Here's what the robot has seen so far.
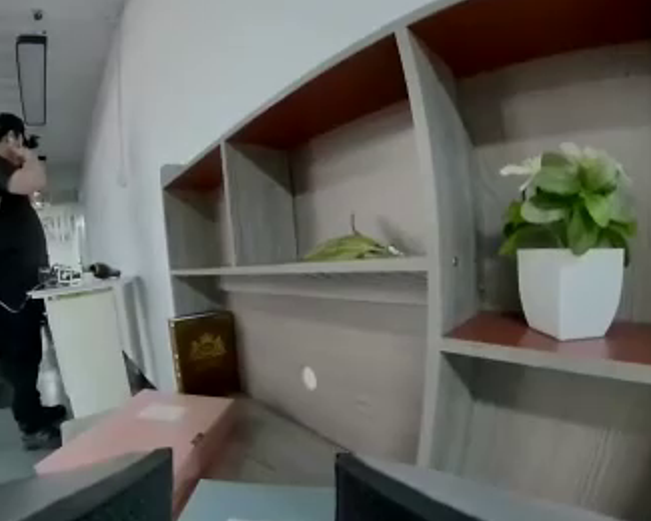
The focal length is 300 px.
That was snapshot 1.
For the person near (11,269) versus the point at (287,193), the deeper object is the person near (11,269).
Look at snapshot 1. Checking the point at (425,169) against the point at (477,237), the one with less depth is the point at (425,169).
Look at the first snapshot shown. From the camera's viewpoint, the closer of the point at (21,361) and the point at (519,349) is the point at (519,349).
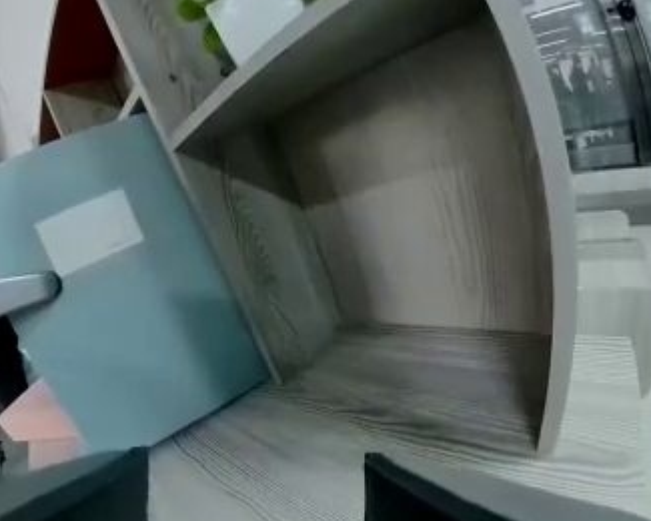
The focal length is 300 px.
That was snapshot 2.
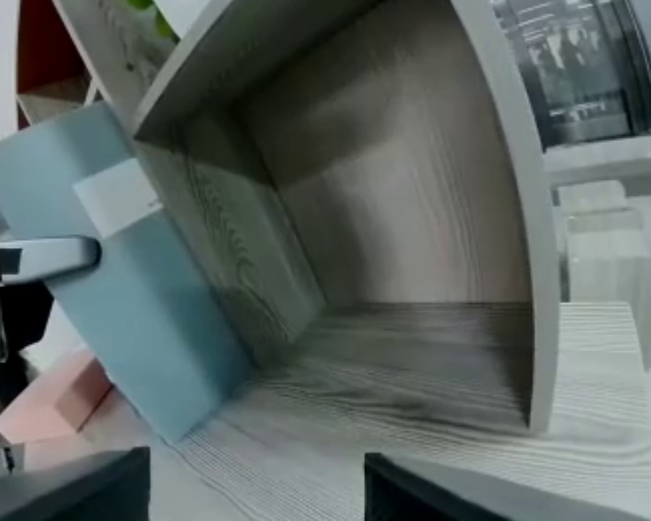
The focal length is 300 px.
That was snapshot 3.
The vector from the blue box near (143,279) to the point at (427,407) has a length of 25.3 centimeters.
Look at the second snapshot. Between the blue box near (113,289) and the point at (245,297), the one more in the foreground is the blue box near (113,289).
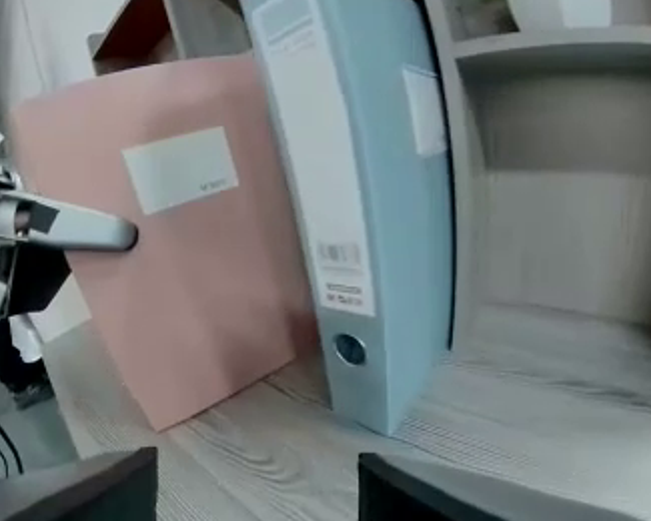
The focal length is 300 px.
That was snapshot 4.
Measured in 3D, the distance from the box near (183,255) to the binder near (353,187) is 15.5 centimeters.
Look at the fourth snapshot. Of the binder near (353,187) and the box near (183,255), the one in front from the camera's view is the binder.
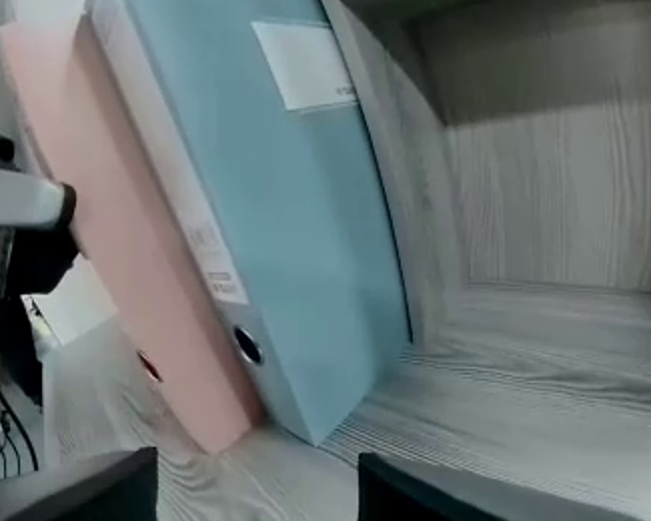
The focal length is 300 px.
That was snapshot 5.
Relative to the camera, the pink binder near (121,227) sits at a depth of 14.4 centimeters.
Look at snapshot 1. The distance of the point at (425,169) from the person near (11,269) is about 148.5 centimeters.
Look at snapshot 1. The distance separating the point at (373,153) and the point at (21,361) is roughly 155.6 centimeters.
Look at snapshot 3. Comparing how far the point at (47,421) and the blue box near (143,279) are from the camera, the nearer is the blue box near (143,279).
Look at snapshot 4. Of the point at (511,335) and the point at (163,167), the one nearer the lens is the point at (163,167).
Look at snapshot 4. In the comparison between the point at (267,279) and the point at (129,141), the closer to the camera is the point at (129,141).
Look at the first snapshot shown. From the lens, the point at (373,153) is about 43.4 centimeters away.
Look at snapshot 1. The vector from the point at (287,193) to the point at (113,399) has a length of 123.7 centimeters.
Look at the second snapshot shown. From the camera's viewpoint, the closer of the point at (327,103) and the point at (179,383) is the point at (179,383).
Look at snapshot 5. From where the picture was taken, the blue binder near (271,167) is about 15.5 centimeters away.
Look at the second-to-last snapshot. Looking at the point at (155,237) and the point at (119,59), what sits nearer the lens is the point at (155,237).
